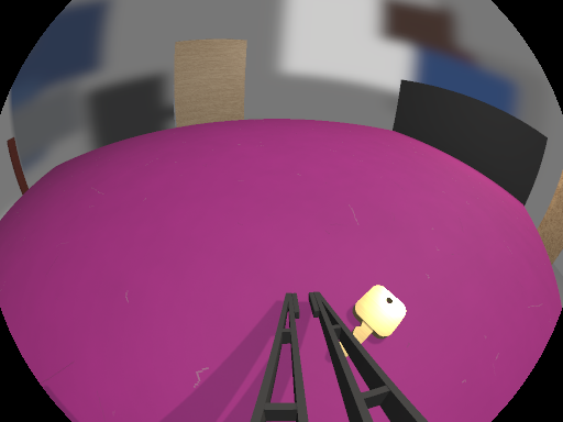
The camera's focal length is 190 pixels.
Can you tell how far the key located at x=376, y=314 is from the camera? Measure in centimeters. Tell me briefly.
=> Maybe 7.1 cm.
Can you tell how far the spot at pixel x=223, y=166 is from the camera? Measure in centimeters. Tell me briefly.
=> Maybe 21.5 cm.
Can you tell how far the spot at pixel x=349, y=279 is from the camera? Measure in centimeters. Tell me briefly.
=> Maybe 9.3 cm.
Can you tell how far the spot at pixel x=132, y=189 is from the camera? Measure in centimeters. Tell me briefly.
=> Maybe 16.1 cm.
